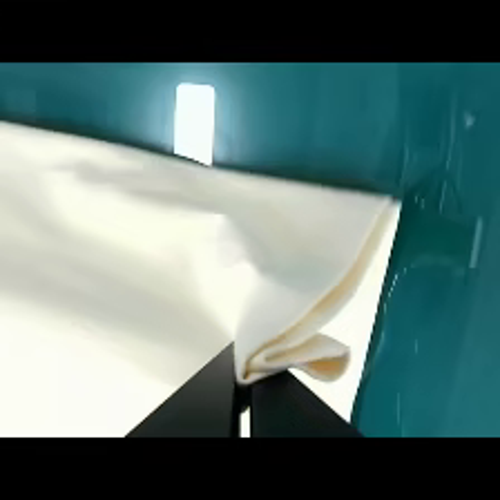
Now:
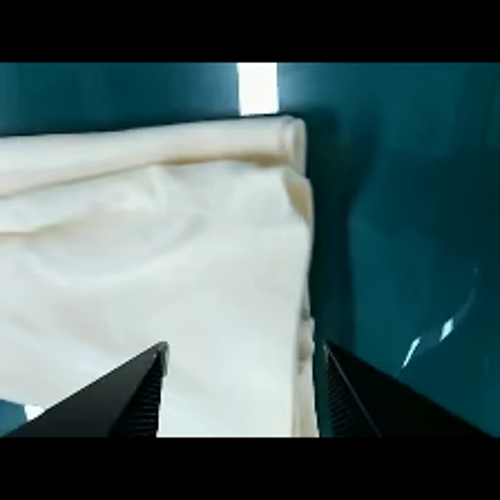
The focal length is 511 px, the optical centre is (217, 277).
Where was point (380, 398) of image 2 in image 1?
on the gripper
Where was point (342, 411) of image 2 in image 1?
on the gripper
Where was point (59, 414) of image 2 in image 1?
on the gripper
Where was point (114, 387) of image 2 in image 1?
on the gripper
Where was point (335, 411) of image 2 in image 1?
on the gripper
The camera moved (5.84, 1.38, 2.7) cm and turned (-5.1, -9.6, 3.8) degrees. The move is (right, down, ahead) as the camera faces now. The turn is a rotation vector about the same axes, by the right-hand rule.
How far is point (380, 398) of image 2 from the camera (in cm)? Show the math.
Same point in image 1: it moves with the camera, so can't triangulate
Estimated depth ≈ 12.1 cm
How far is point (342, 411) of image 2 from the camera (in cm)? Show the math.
Same point in image 1: it moves with the camera, so can't triangulate
Estimated depth ≈ 14.4 cm
